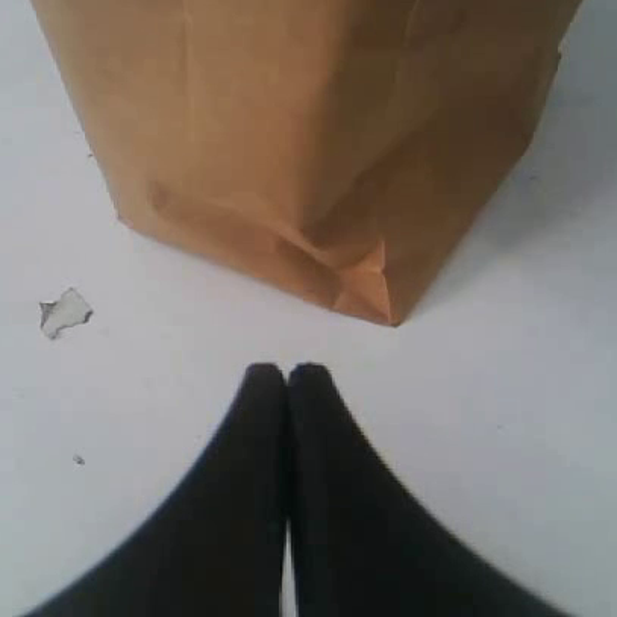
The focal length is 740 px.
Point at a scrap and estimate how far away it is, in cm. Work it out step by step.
Position in the image: (64, 316)
Opposite edges: (40, 325), (85, 301)
Span in the image = √((85 - 40)² + (325 - 301)²) = 51 px
True span ≈ 1.8 cm
Distance from the camera = focal length × true span / span in the image = 740 × 1.8 / 51 = 26.1 cm
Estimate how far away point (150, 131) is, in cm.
25.0
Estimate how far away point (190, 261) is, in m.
0.290
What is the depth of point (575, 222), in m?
0.296
